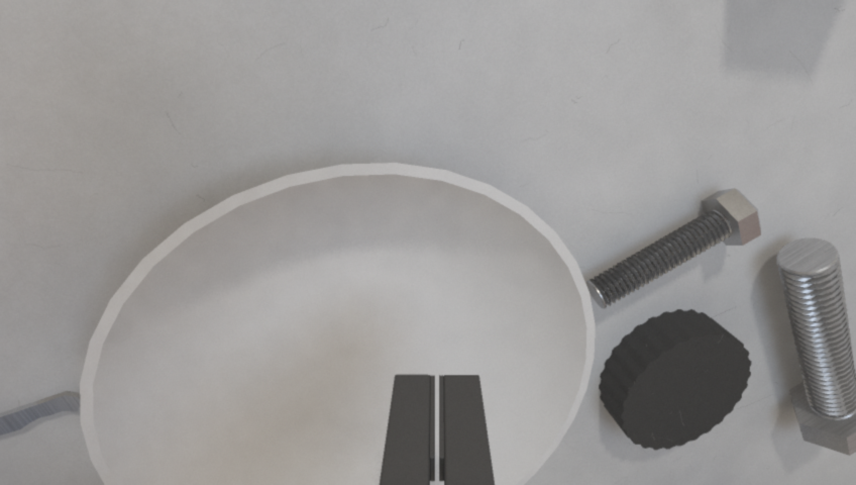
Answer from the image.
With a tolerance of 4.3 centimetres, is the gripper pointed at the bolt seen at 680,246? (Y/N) N
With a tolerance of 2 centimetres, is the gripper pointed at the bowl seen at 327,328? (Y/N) N
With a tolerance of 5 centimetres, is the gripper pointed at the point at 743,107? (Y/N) N
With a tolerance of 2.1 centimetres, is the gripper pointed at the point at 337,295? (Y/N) N
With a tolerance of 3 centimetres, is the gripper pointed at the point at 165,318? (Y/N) N
